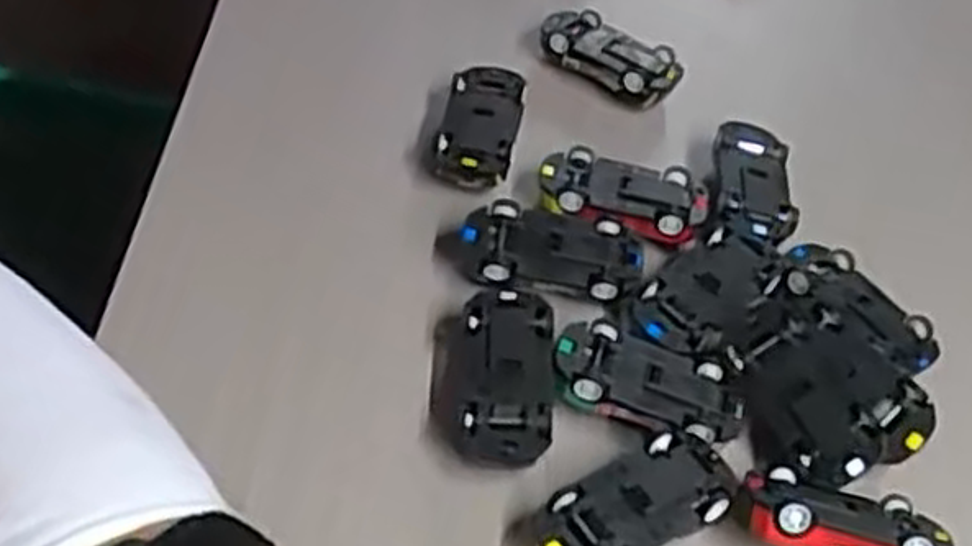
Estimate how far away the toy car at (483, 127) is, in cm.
45.9
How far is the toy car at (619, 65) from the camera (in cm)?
50.5
